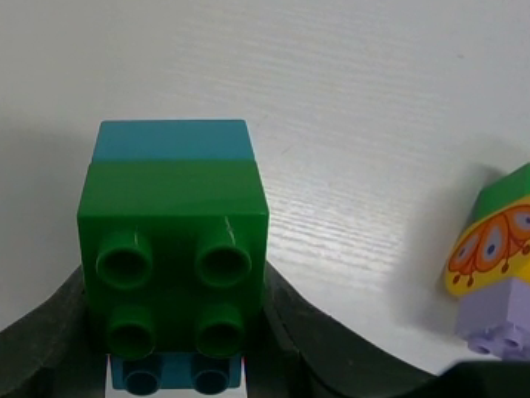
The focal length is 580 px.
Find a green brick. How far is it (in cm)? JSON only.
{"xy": [173, 231], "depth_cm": 9.6}
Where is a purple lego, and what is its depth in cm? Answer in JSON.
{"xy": [510, 320], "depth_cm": 21.2}
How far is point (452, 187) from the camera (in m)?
0.275
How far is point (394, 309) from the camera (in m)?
0.272
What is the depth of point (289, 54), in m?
0.275
